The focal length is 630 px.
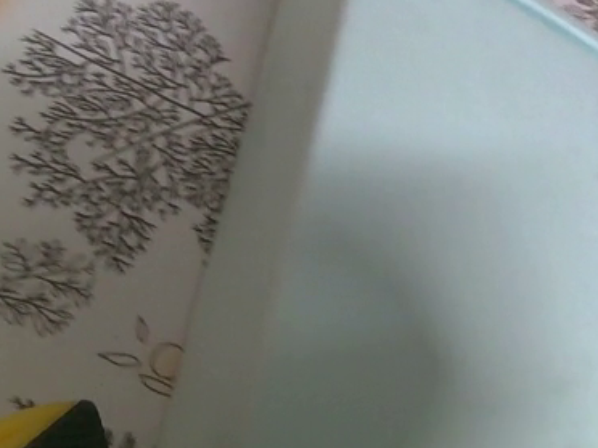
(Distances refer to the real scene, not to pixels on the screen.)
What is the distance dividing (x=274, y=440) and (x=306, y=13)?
84 millimetres

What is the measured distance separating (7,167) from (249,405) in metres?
0.067

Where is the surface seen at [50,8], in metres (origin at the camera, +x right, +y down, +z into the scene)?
(-0.051, -0.044, 0.130)

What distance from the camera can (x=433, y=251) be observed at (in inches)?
4.44

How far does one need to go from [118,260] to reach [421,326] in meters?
0.062

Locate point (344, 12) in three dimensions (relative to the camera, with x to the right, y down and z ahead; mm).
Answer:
(8, -38, 110)

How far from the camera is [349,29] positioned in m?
0.110

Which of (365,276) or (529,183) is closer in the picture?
(365,276)

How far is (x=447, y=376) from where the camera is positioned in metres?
0.110

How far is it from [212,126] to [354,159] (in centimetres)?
4.7

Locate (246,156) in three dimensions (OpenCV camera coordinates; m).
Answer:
(-0.011, -0.015, 0.136)

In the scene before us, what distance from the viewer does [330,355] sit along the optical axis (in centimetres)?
10.1

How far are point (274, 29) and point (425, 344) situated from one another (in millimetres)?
84

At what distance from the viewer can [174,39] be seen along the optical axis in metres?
0.141

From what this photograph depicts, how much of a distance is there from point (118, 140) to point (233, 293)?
4.3cm

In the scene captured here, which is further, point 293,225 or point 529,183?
point 529,183

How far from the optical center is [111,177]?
131 millimetres

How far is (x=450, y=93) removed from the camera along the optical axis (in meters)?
0.119

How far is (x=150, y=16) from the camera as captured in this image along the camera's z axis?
140 millimetres

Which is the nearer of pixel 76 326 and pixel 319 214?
pixel 319 214

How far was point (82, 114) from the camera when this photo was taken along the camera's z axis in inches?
5.12
